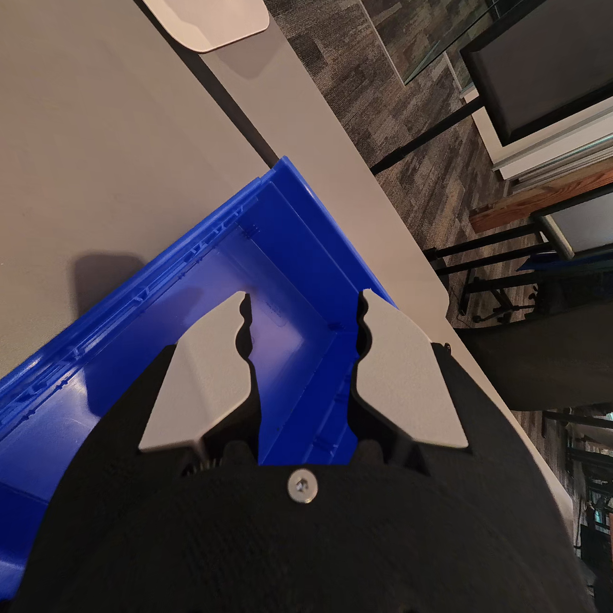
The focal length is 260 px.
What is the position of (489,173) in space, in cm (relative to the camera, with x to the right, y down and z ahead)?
(223.2, -161.8, 312.9)

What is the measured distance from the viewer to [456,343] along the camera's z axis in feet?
2.027

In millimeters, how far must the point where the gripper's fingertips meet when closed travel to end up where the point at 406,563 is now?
116

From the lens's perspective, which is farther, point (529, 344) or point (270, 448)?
point (529, 344)

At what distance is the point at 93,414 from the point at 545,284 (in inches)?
112.45

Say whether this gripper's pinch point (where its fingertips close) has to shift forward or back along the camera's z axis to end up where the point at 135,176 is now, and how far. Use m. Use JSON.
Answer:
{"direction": "forward", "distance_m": 0.083}

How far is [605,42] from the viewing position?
1.455 feet

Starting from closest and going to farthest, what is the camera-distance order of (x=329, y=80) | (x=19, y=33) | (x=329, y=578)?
(x=329, y=578) < (x=19, y=33) < (x=329, y=80)

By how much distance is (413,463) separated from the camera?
0.205 ft

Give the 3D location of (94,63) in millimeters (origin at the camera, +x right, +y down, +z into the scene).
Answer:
(-180, -207, 219)

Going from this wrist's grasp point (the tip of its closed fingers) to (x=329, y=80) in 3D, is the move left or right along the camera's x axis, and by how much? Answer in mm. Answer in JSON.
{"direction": "right", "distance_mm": 141}

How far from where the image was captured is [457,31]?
2.985 m

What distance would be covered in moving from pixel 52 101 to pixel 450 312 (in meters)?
2.302

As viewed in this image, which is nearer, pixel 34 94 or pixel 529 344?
pixel 34 94

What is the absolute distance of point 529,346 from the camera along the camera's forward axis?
2.608ft

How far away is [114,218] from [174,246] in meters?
0.118

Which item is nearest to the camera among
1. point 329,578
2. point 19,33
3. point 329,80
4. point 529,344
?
point 329,578

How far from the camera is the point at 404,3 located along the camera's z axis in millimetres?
2305

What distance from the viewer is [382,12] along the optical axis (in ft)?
6.698

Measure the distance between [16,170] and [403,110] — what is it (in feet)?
8.364

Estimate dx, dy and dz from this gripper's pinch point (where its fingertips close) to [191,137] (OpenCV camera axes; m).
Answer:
(-0.116, -0.166, 0.116)

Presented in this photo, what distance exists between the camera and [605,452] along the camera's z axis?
3744mm

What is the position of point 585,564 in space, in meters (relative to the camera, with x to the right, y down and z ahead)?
(1.110, 1.028, 1.025)

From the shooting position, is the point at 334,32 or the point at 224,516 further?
the point at 334,32

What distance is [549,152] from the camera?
2.912 metres

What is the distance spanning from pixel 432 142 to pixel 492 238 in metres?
2.145
